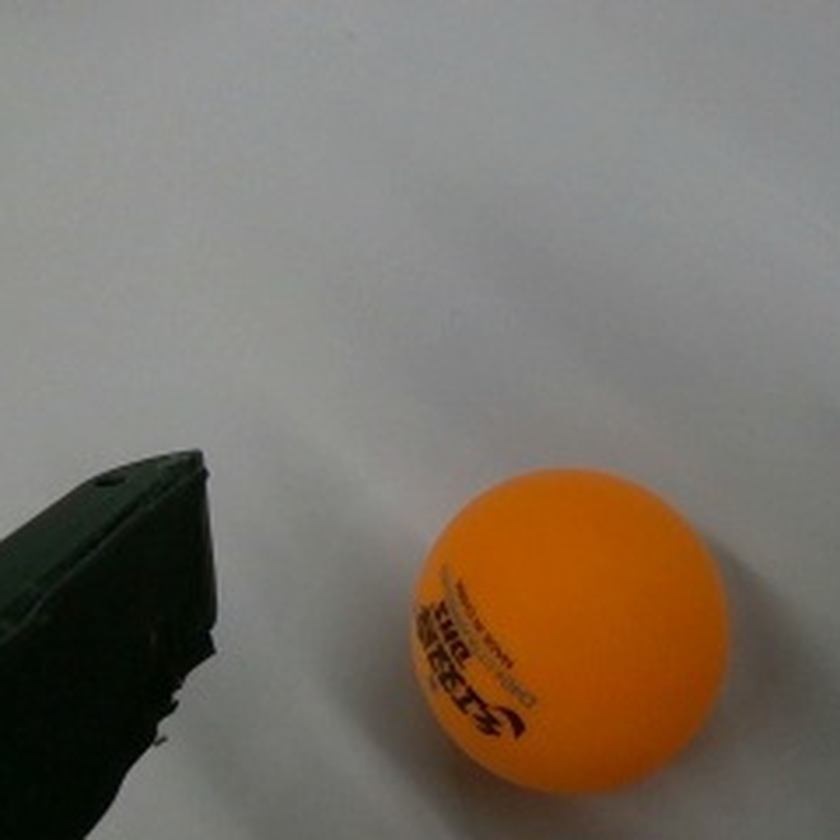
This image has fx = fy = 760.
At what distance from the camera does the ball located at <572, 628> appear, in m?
About 0.082 m.

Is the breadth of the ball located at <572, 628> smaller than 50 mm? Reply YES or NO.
YES.

